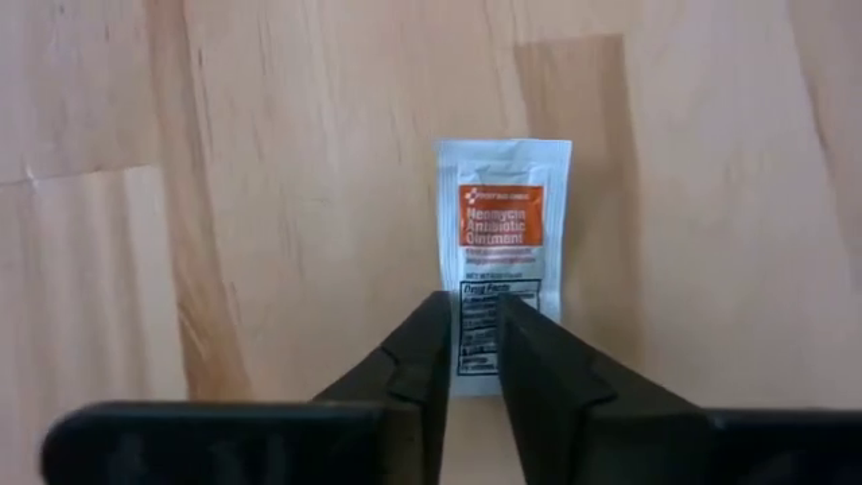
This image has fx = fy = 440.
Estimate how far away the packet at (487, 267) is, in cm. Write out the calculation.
Real size ≈ 2.8 cm
Opposite edges: (441, 267), (560, 267)
Size in the image = 560 - 441 = 119 px
Depth = focal length · real size / size in the image = 440 · 2.8 / 119 = 10.4 cm
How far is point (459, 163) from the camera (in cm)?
9.6
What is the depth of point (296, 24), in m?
0.11
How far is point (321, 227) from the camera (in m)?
0.11
